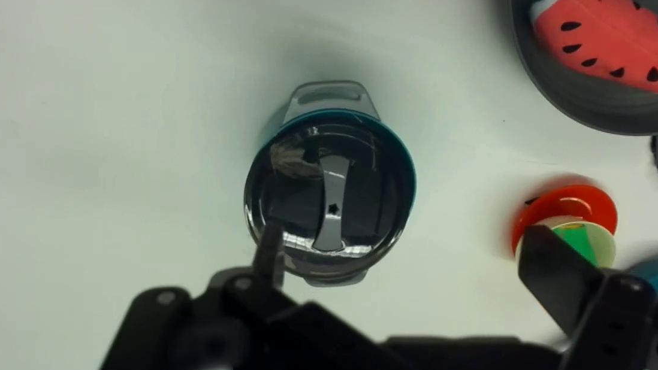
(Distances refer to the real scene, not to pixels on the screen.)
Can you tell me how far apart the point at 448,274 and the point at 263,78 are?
0.857 feet

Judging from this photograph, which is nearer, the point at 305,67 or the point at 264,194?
the point at 264,194

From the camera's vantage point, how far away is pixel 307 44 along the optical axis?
1.128ft

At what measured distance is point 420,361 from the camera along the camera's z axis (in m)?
0.089

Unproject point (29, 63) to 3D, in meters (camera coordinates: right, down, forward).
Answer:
(-0.228, -0.093, 0.327)

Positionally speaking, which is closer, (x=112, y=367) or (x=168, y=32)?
(x=112, y=367)

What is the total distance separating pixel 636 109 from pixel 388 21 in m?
0.212

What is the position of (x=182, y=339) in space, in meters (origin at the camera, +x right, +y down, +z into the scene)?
(-0.033, 0.035, 0.099)

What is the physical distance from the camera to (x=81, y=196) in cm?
37.1

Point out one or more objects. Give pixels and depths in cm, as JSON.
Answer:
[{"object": "bowl", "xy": [601, 200], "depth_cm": 41.1}, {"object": "lid", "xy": [295, 194], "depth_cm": 29.2}]

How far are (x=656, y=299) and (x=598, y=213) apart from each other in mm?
344

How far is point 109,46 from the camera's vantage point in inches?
12.93

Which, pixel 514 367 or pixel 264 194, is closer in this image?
pixel 514 367

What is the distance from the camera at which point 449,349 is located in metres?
0.094

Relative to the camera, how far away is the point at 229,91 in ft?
1.150

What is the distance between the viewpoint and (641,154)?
412 mm

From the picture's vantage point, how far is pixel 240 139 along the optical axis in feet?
1.203

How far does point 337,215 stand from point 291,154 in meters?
0.050
